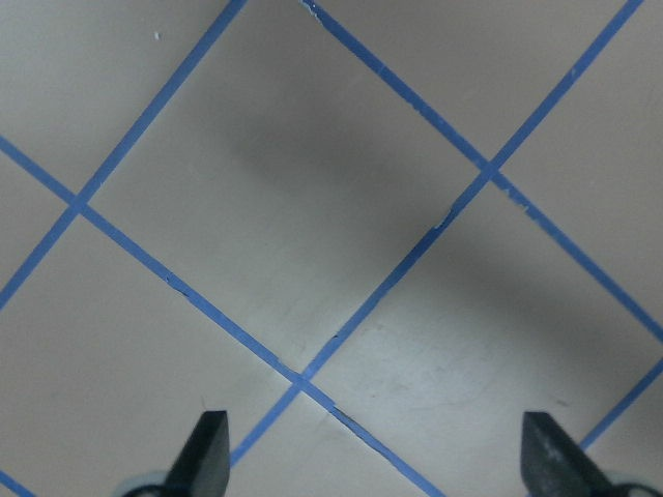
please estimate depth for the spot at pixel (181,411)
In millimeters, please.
473 millimeters
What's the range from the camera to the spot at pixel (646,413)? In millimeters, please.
483 millimeters
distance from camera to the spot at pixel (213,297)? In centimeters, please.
46.1 centimeters
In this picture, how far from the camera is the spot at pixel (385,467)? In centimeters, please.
48.8 centimeters
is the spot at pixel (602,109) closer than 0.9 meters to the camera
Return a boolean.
True
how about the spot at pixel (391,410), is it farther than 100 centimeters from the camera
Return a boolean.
False
